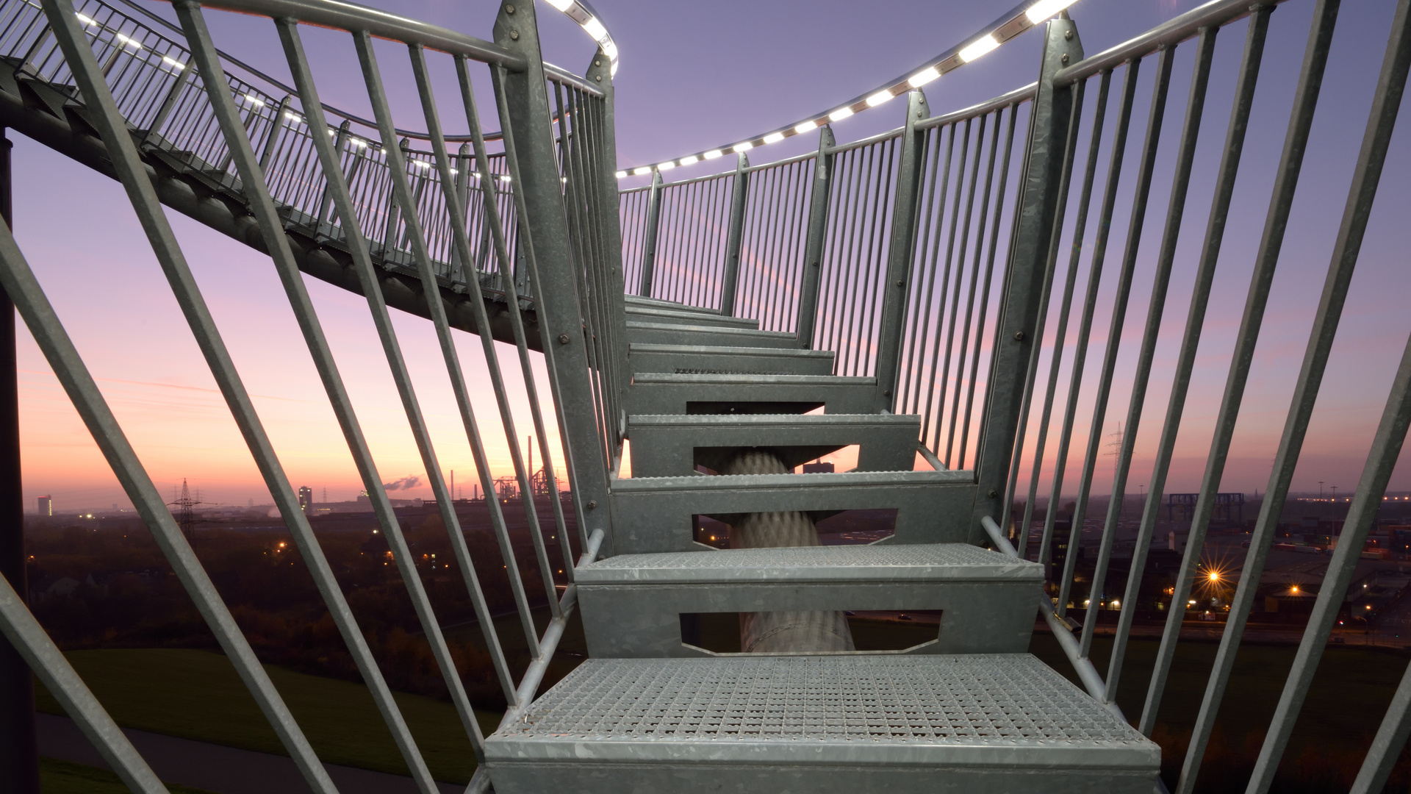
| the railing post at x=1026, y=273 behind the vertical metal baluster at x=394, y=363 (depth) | 64 cm |
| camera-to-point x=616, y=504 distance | 177 cm |
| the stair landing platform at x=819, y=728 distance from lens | 118 cm |
